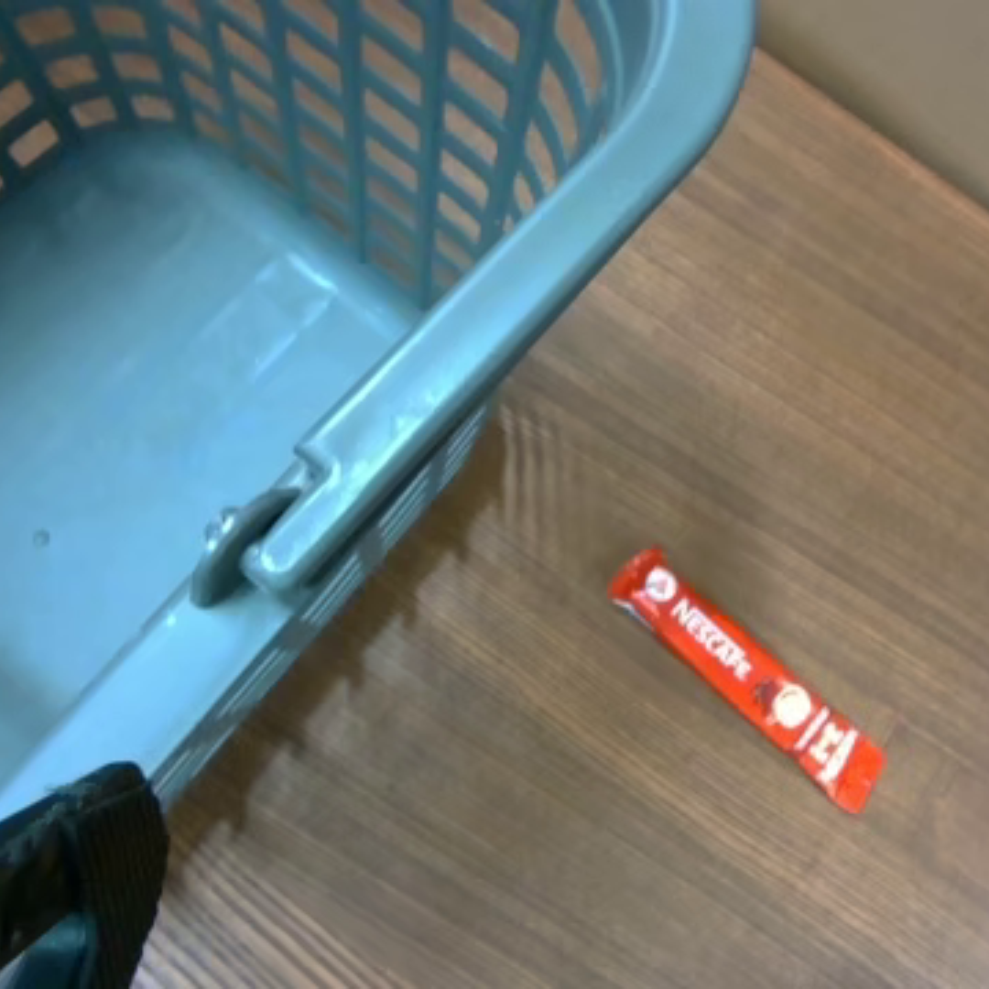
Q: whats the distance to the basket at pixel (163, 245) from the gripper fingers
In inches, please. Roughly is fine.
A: 16 in
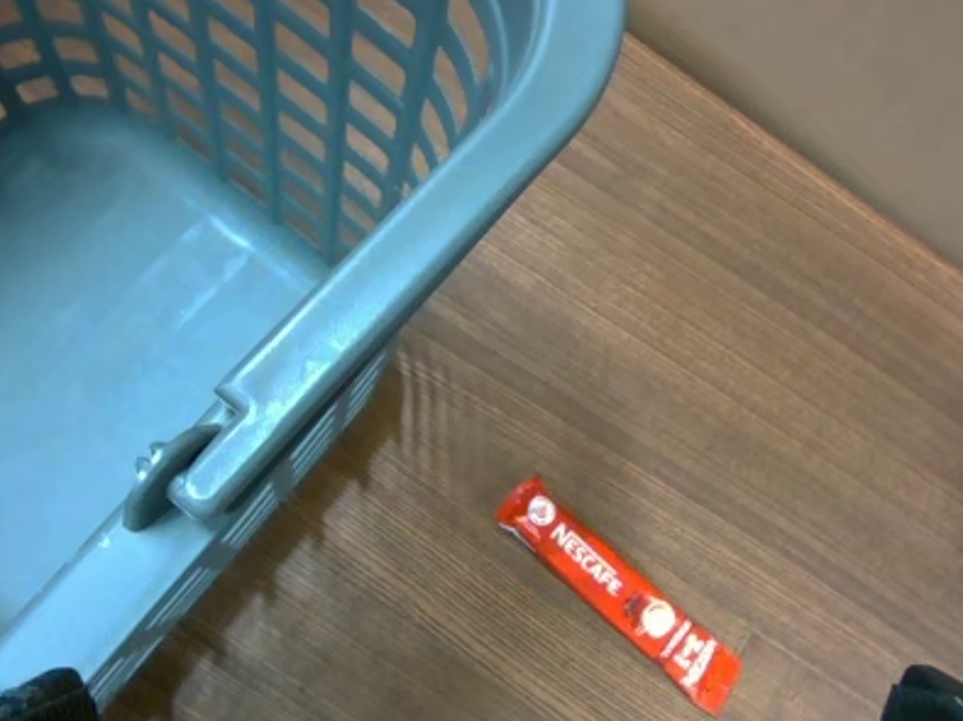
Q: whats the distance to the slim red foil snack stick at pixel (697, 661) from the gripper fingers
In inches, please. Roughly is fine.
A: 14 in
